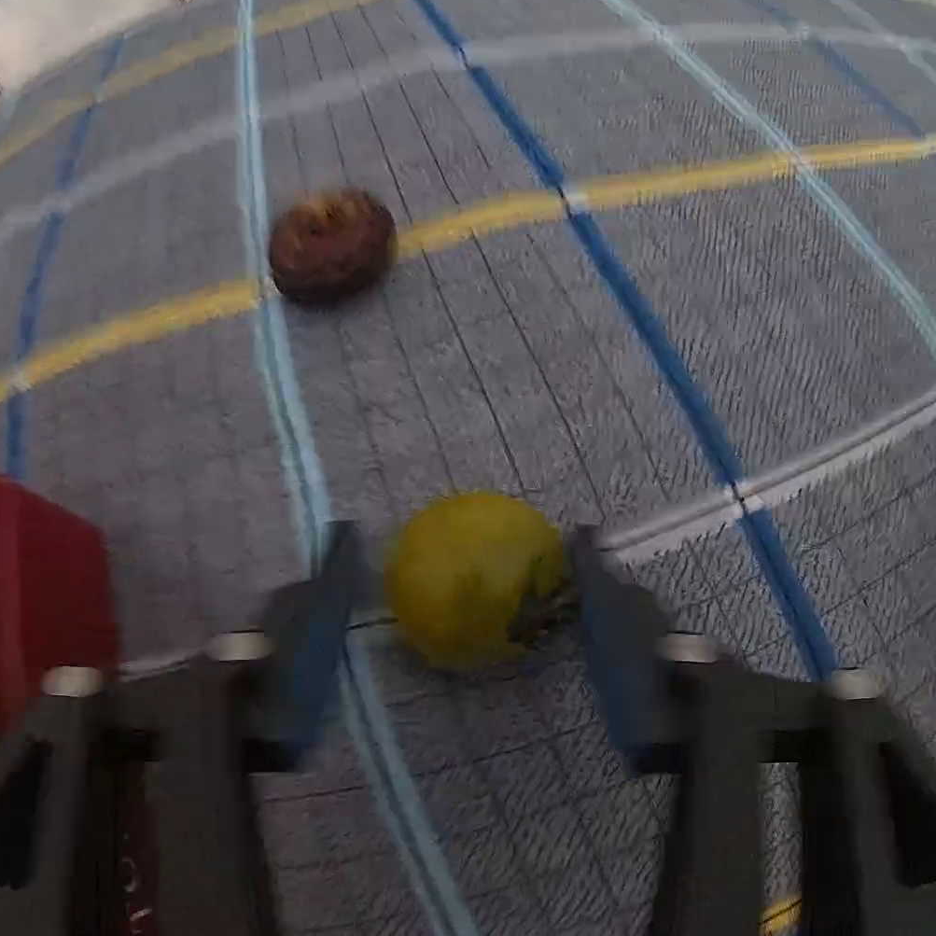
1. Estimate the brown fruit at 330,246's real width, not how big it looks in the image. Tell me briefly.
Roughly 3.9 cm.
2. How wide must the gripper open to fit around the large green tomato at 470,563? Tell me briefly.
Around 2.8 cm, I'd say.
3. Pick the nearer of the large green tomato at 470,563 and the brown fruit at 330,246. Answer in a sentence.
That would be the large green tomato.
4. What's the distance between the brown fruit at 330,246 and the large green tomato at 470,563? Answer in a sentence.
My estimate is 9.9 cm.
